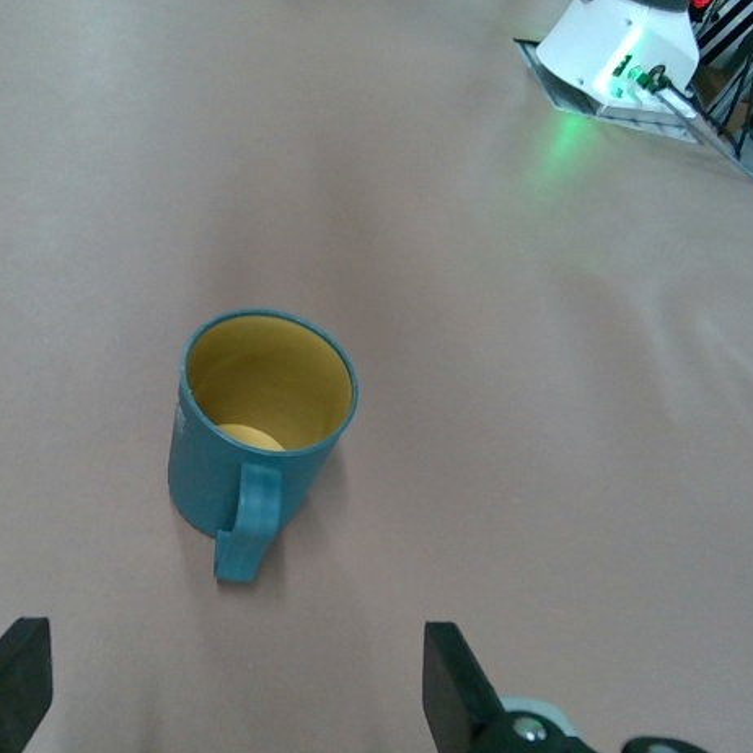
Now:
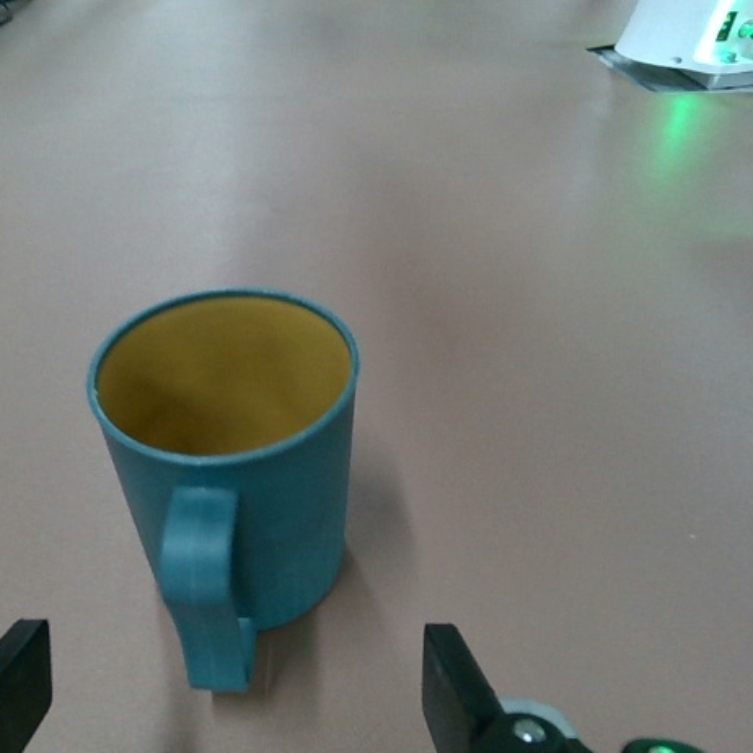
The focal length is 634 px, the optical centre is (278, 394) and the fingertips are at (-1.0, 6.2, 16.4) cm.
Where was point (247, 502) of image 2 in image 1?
[282, 474]
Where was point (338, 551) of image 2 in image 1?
[303, 495]
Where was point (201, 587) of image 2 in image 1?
[261, 527]
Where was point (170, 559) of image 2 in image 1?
[245, 509]
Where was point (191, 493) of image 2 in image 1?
[254, 468]
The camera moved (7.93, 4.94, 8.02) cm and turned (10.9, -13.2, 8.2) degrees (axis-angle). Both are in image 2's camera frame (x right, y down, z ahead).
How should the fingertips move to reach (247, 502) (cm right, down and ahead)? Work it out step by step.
In image 1: (282, 474)
Lens distortion: small
With the camera's turn undone = (282, 474) rotated by (-10.9, 13.2, -8.2) degrees = (456, 593)
Shift in x = 456 − 247 = 209 px
Pixels from centre = 456 − 278 = 178 px
Depth = (focal length × move right − pixels from centre × move ahead) ÷ shift = (634 × 7.93 − 178 × 8.02) ÷ 209 = (5027.62 − 1427.56) ÷ 209 = 3600.06 ÷ 209 = 17.2 cm
Right of the camera = (x − centre x) × depth ÷ focal length = (247 − 278) × 17.2 ÷ 634 = -0.8 cm
Down from the camera = (y − centre y) × depth ÷ focal length = (502 − 394) × 17.2 ÷ 634 = 2.9 cm
From the fingertips = (right, down, depth) − fingertips = (-0.8, 2.9, 17.2) − (-1.0, 6.2, 16.4) = (0.2, -3.3, 0.8) cm
Would the fingertips close on that exact spot? no
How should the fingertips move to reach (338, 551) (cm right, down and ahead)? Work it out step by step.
In image 1: (303, 495)
Lens distortion: small
With the camera's turn undone = (303, 495) rotated by (-10.9, 13.2, -8.2) degrees = (484, 615)
Shift in x = 484 − 338 = 146 px
Pixels from centre = 484 − 278 = 206 px
Depth = (focal length × move right − pixels from centre × move ahead) ÷ shift = (634 × 7.93 − 206 × 8.02) ÷ 146 = (5027.62 − 1652.12) ÷ 146 = 3375.5 ÷ 146 = 23.1 cm
Right of the camera = (x − centre x) × depth ÷ focal length = (338 − 278) × 23.1 ÷ 634 = 2.2 cm
Down from the camera = (y − centre y) × depth ÷ focal length = (551 − 394) × 23.1 ÷ 634 = 5.7 cm
From the fingertips = (right, down, depth) − fingertips = (2.2, 5.7, 23.1) − (-1.0, 6.2, 16.4) = (3.2, -0.5, 6.7) cm
Would the fingertips close on that exact spot? no
